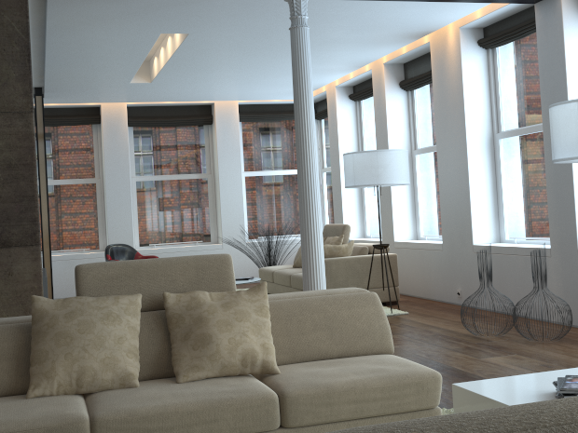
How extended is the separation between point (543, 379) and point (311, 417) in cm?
146

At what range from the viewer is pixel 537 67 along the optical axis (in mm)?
8082

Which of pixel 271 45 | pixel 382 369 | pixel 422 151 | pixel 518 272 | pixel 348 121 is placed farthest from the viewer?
pixel 348 121

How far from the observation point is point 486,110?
8.84 m

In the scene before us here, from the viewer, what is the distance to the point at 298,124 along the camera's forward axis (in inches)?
257

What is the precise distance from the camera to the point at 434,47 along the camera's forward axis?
30.6ft

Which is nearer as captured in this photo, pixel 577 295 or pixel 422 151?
pixel 577 295

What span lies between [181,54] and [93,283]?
18.8 feet

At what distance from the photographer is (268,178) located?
14.1m

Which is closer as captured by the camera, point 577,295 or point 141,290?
point 141,290

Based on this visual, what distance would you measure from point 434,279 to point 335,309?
561cm

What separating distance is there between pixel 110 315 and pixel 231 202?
384 inches

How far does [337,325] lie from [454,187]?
5.18 metres

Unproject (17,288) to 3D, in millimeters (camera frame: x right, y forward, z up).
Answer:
(-2018, 6164, -532)

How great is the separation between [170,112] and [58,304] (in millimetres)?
9968

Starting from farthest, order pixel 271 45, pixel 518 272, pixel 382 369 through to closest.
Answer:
pixel 271 45
pixel 518 272
pixel 382 369

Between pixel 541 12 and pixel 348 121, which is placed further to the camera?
pixel 348 121

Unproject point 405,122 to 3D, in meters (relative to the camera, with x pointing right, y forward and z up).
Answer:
(1.53, 10.81, 1.24)

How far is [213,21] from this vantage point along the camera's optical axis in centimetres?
785

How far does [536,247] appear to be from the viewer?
7.72 m

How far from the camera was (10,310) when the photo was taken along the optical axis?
6.15m

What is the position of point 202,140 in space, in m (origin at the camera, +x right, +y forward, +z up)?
(-1.45, 13.83, 1.28)

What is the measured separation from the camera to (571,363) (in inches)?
222
